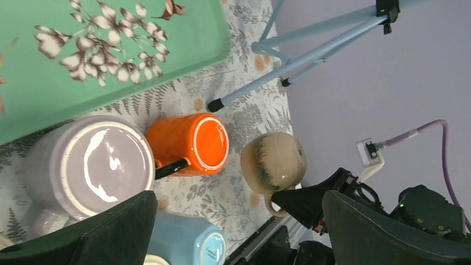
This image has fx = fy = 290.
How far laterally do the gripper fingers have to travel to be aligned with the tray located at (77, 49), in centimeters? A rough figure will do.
left: 19 cm

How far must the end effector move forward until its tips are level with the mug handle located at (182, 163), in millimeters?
~138 mm

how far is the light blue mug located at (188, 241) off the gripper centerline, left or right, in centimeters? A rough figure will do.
left: 6 cm

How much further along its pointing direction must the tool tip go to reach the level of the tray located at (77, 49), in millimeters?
~217 mm

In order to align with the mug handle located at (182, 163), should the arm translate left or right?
left

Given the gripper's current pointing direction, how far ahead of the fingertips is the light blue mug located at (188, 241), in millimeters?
~51 mm

